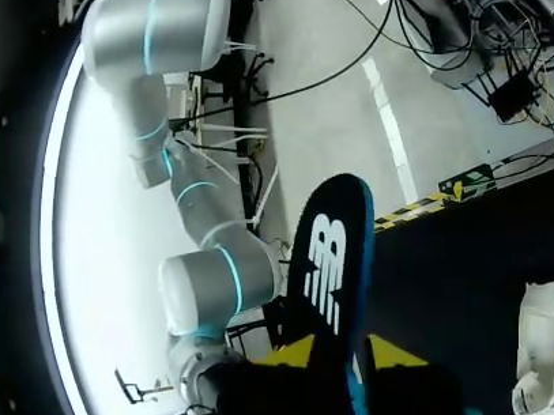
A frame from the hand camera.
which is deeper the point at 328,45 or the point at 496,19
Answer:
The point at 328,45.
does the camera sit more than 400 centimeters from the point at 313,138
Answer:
No.
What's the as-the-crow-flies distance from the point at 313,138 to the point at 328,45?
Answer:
77 centimeters.
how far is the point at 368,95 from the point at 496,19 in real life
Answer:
102 centimeters.
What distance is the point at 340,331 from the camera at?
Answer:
12 centimeters.
